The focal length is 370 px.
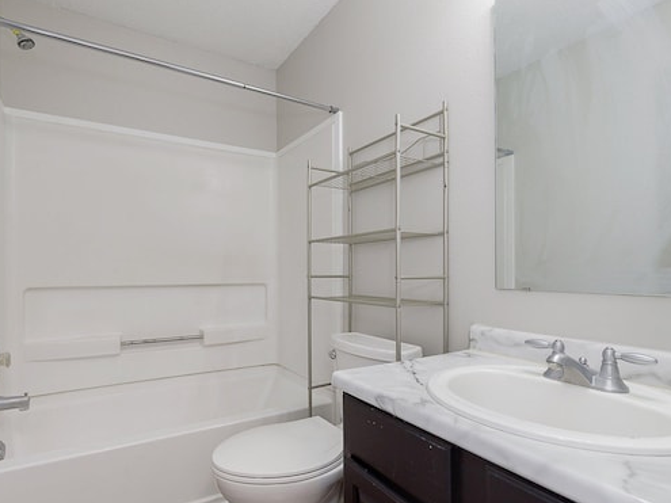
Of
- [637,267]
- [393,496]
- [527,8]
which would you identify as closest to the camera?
[393,496]

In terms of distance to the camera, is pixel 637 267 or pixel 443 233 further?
pixel 443 233

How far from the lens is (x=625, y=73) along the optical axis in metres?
0.96

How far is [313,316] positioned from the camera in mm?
2089

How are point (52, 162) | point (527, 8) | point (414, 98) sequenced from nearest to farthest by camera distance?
1. point (527, 8)
2. point (414, 98)
3. point (52, 162)

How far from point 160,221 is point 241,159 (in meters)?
0.69

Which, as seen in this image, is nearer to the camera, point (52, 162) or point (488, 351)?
point (488, 351)

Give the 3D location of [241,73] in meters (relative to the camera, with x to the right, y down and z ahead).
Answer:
(-0.66, -1.23, 2.56)

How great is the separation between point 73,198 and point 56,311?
0.62 metres

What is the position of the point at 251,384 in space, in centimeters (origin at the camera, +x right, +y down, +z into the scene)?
(-56, 87, 235)

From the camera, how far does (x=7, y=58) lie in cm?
183

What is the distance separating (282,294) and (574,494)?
6.90 ft

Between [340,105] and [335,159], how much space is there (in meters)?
0.29

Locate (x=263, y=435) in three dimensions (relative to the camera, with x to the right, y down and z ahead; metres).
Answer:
(-0.28, 0.71, 1.38)

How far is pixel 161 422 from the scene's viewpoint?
2.05 m

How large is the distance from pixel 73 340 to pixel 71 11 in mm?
1846

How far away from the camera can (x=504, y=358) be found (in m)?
1.12

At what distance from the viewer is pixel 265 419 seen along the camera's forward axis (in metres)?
1.70

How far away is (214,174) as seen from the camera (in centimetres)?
238

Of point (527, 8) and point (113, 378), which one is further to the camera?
point (113, 378)

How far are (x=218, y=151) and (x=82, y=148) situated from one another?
775 millimetres

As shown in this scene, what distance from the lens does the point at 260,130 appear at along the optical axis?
2624 millimetres

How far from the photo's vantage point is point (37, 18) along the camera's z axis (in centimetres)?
192
